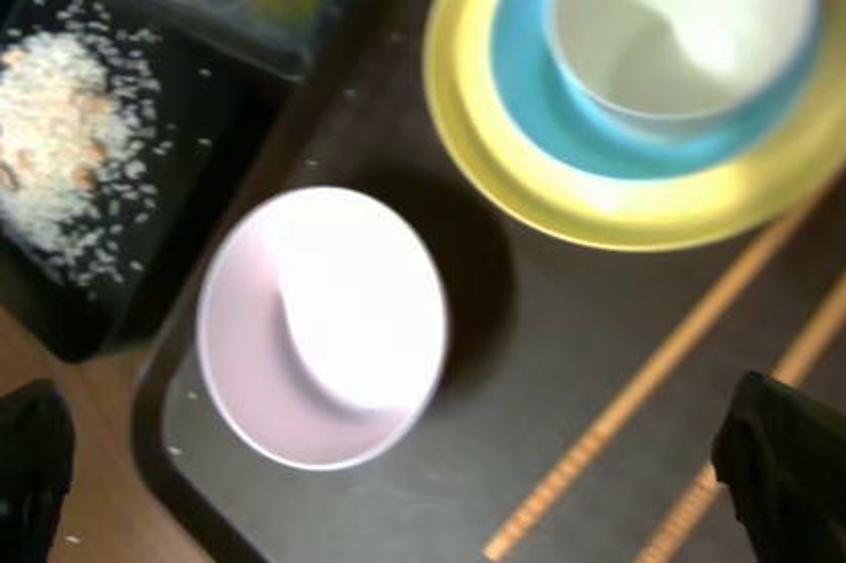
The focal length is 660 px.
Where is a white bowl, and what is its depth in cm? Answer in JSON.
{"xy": [321, 311], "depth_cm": 33.2}
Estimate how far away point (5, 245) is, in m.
0.432
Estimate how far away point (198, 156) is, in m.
0.384
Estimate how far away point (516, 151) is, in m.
0.306
